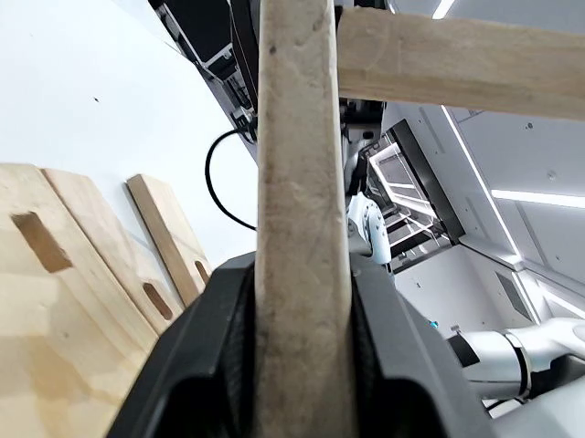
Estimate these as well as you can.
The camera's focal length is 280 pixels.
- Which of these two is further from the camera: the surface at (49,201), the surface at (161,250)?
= surface at (161,250)
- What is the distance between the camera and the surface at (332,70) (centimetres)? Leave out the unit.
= 8.6
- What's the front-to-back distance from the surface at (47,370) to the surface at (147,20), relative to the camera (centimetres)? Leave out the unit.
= 46.1
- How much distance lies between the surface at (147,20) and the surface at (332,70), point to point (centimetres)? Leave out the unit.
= 72.0
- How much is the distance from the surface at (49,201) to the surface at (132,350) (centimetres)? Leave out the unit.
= 9.9
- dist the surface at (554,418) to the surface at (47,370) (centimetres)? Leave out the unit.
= 32.4
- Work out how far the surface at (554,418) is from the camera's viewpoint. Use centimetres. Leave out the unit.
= 20.4
